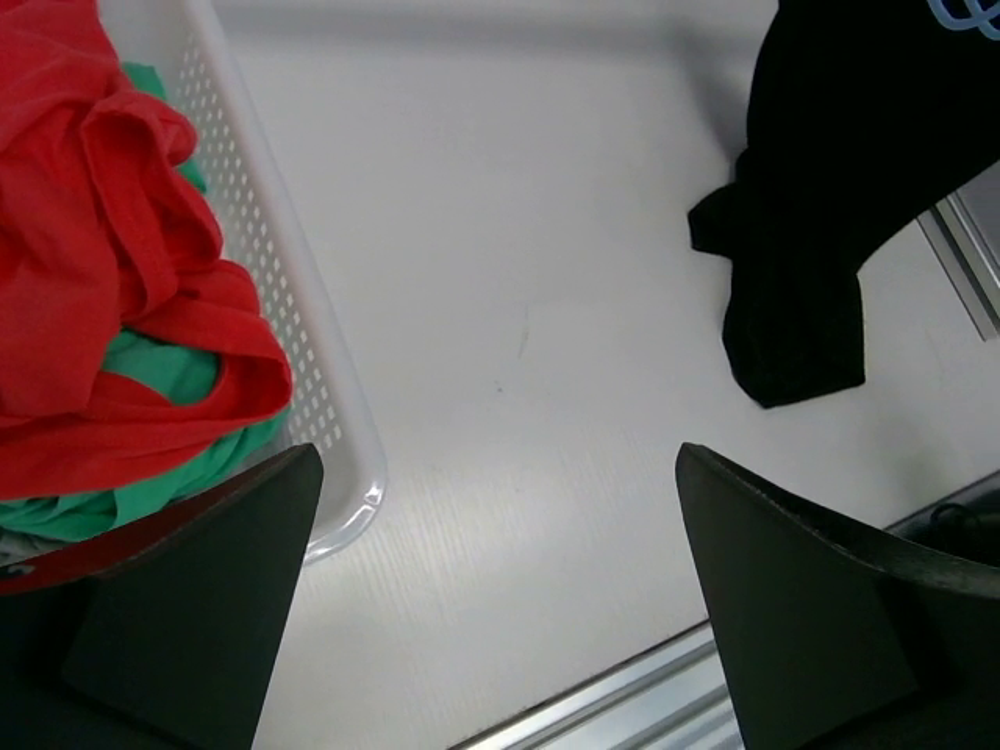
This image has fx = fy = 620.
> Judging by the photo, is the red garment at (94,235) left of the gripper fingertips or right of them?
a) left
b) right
a
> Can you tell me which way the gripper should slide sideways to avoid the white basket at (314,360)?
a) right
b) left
a
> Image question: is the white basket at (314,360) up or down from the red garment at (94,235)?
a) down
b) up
a
